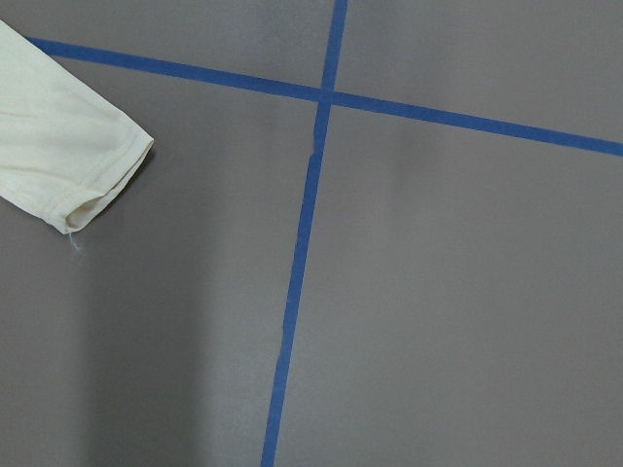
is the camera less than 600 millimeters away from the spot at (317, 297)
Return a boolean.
true
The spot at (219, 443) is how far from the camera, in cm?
35 centimeters
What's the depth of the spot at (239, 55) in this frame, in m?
0.33 meters
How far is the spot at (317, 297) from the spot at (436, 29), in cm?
23 centimeters
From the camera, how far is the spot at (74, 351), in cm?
34 centimeters
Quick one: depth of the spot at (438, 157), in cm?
35 centimeters
